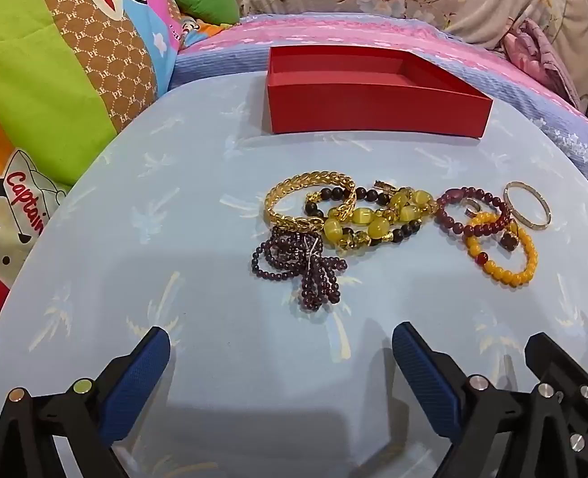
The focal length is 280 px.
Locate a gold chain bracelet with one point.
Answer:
(310,199)

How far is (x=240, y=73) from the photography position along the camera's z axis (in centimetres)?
42.9

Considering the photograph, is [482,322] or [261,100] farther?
[261,100]

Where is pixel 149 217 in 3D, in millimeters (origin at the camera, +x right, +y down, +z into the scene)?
(-105, -17, 183)

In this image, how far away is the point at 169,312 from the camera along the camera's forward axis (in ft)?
0.437

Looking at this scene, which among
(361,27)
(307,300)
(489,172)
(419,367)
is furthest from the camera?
(361,27)

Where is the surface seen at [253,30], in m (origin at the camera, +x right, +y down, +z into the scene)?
(-0.105, -0.602, 0.626)

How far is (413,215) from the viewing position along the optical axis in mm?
165

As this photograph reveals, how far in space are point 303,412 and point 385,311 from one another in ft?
0.207

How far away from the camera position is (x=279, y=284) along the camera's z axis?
0.144 metres

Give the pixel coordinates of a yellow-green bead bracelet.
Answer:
(373, 219)

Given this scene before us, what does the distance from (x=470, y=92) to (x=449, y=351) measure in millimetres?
300

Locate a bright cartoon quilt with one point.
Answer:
[9, 111]

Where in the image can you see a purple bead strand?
[301, 264]

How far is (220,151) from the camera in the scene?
23.6 cm

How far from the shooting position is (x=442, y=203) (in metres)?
0.176

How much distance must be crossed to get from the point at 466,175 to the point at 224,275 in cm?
21.2

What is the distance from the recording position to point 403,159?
218 millimetres

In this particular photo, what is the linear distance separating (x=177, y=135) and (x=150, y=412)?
26.4 centimetres

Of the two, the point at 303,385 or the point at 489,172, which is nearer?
the point at 303,385

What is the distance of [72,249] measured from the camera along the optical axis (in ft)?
0.537

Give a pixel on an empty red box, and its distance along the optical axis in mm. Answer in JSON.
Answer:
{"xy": [373, 111], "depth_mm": 237}
